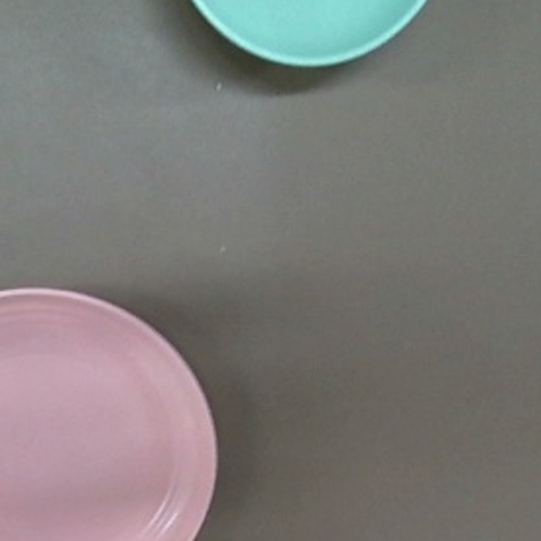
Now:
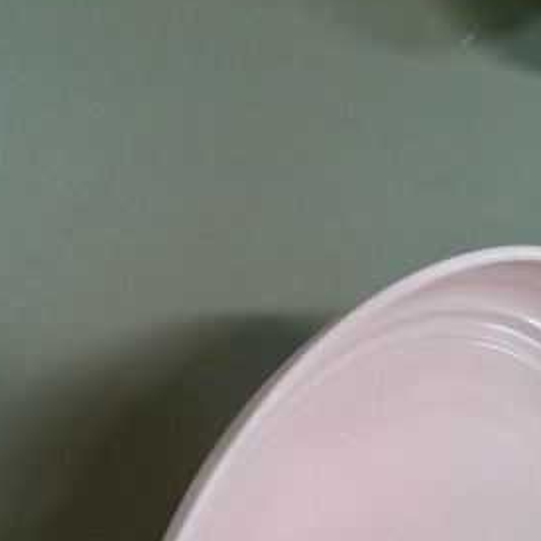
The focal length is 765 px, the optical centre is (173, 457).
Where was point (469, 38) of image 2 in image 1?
[217, 88]
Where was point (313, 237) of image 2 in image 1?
[106, 233]
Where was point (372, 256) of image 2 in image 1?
[154, 240]
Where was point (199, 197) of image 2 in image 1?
[25, 222]
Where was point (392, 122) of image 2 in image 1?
[158, 155]
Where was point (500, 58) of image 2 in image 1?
[249, 94]
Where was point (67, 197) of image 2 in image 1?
out of view
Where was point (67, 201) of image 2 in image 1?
out of view
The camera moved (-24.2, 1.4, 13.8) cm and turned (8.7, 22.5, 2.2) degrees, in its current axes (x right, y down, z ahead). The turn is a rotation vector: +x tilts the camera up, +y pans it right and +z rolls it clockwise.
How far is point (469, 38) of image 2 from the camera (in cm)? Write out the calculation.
Match in image 1: (217, 88)
Lens distortion: small
Without the rotation = (217, 88) rotated by (-8.7, -22.5, -2.2) degrees = (-100, 211)
Parallax in x = -100 − 469 = -569 px
Pixels from centre = -100 − 173 = -273 px
Depth = (focal length × move right − pixels from centre × move ahead) / parallax = (765 × (-24.2) − (-273) × 13.8) / (-569) = (-18513 − (-3767.4)) / (-569) = -14745.6 / (-569) = 25.9 cm
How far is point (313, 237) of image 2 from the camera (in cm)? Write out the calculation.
Match in image 1: (106, 233)
Lens distortion: small
Without the rotation = (106, 233) rotated by (-8.7, -22.5, -2.2) degrees = (-225, 346)
Parallax in x = -225 − 313 = -538 px
Pixels from centre = -225 − 173 = -398 px
Depth = (focal length × move right − pixels from centre × move ahead) / parallax = (765 × (-24.2) − (-398) × 13.8) / (-538) = (-18513 − (-5492.4)) / (-538) = -13020.6 / (-538) = 24.2 cm
